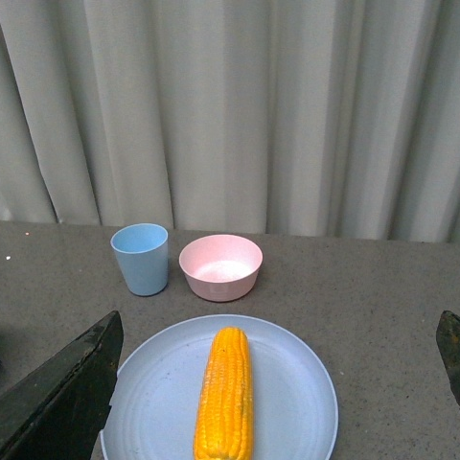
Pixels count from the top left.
Q1. Does the cup surpass 14 centimeters in width?
[1] Yes
[2] No
A1. 2

Q2. Say the depth of the corn.
[1] 32.4 centimeters
[2] 17.6 centimeters
A2. 1

Q3. real length of the cup?
[1] 64.5 centimeters
[2] 35.2 centimeters
[3] 10.4 centimeters
[4] 19.2 centimeters
A3. 3

Q4. What's the camera's distance to the cup?
[1] 57.0 centimeters
[2] 118.0 centimeters
A4. 1

